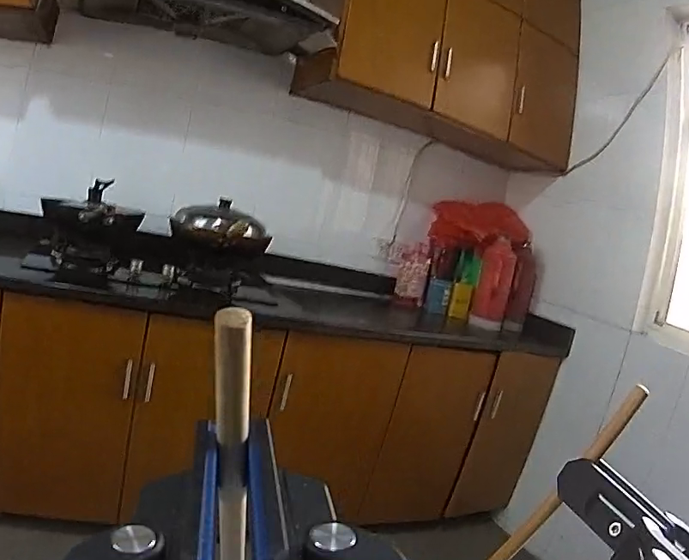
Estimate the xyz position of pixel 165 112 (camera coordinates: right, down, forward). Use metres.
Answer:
(-0.604, -0.594, 1.703)

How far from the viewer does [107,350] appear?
3.997 feet

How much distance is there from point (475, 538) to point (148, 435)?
136.8 cm

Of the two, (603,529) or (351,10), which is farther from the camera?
(351,10)

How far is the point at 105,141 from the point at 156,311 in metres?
0.75

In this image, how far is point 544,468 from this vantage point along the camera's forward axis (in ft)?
6.31

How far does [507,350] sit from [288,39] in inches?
50.80

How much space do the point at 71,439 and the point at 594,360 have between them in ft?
5.89

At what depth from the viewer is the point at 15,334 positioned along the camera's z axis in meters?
1.10

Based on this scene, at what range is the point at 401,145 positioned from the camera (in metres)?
2.13

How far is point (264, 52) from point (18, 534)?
1824 mm

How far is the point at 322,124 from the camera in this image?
1.97m

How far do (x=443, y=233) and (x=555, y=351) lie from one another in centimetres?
65.5

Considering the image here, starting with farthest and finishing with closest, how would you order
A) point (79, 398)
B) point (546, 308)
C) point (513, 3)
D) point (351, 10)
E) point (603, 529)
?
point (546, 308), point (513, 3), point (351, 10), point (79, 398), point (603, 529)

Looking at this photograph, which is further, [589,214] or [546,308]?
[546,308]

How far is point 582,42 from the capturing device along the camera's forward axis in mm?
2025

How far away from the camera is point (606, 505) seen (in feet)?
0.54

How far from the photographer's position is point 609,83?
1891mm

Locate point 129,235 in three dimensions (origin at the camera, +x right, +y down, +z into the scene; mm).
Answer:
(-617, -135, 1432)

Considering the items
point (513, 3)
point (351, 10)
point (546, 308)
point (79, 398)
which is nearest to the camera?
point (79, 398)

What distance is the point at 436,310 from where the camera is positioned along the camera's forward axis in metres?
2.11

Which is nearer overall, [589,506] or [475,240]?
[589,506]

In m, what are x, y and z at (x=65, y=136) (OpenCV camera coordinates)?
(-0.922, -0.505, 1.564)
